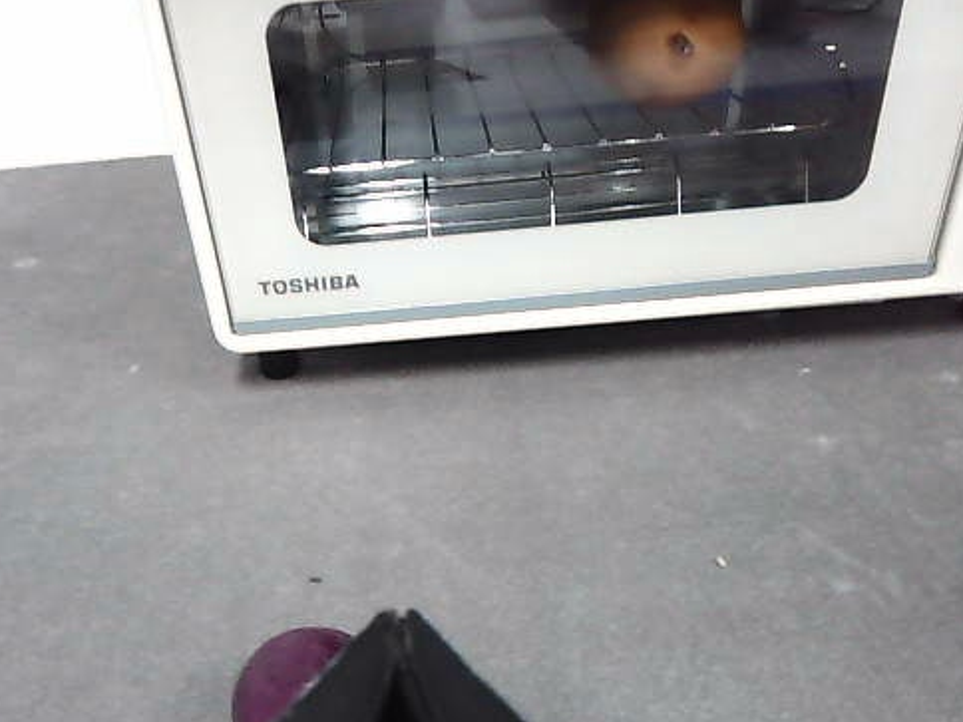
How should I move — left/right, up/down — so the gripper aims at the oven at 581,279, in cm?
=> 7.5 centimetres to the right / 1.0 centimetres up
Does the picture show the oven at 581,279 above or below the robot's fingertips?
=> above
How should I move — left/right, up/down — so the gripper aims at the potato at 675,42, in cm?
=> 9.8 centimetres to the right / 9.7 centimetres up
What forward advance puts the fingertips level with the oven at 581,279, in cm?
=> 27.2 centimetres
